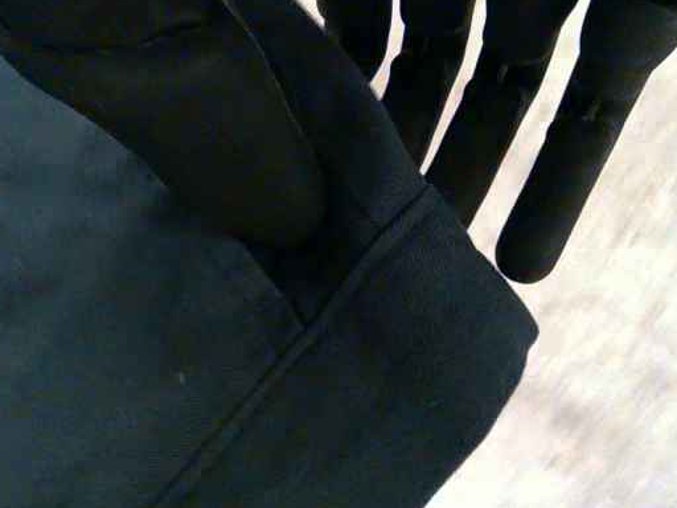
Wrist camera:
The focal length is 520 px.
[request] Range to pixel (604,171)? In inches, please. Just the number.
[reply] 22.1
[request] What's the z-distance of pixel (566,418) from the camera? In inches, please. Just the number.
[reply] 23.3
[request] Range to pixel (606,490)? In inches, please. Just the number.
[reply] 22.6
[request] Let me know the depth of pixel (628,130). In inches, please. Just the number.
[reply] 21.6
